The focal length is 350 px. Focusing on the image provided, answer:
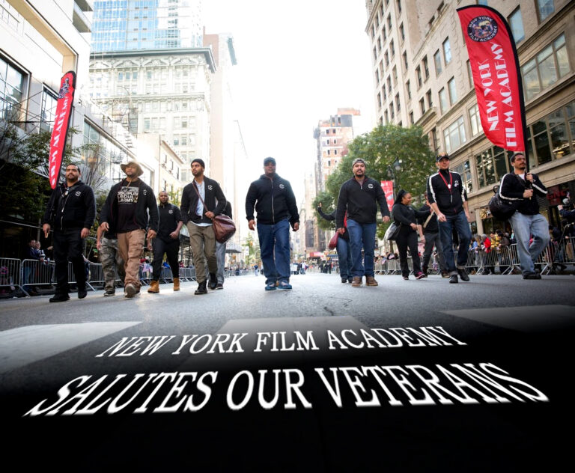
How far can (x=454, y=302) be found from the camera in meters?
3.28

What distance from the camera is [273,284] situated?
6273 mm

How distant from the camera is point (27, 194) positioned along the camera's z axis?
11344 millimetres

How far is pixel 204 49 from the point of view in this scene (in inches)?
2913

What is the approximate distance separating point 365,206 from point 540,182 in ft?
9.49

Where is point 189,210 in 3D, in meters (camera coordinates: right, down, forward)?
(-1.80, -0.48, 6.52)

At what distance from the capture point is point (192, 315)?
3074mm

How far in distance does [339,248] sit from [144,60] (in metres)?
79.6

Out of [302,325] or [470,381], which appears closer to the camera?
[470,381]

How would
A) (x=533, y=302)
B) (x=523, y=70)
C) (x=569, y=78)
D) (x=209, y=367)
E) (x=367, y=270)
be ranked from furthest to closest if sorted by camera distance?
(x=523, y=70) > (x=569, y=78) > (x=367, y=270) > (x=533, y=302) > (x=209, y=367)

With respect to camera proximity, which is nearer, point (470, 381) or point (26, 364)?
point (470, 381)

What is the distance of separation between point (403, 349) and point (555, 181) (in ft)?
65.8

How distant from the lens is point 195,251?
6.44m

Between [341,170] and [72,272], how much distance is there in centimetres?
2591

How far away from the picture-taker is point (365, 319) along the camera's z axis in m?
2.54

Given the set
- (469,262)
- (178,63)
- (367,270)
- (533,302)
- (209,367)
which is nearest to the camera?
(209,367)

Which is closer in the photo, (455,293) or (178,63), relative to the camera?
(455,293)

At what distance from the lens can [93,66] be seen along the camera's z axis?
69875 millimetres

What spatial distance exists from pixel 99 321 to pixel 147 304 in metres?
1.34

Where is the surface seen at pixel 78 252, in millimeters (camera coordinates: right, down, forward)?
(-3496, 270, 5945)

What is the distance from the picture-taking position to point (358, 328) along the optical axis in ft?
7.25

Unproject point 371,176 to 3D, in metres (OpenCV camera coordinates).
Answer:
(6.53, -4.67, 27.48)

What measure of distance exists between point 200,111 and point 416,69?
46146 millimetres
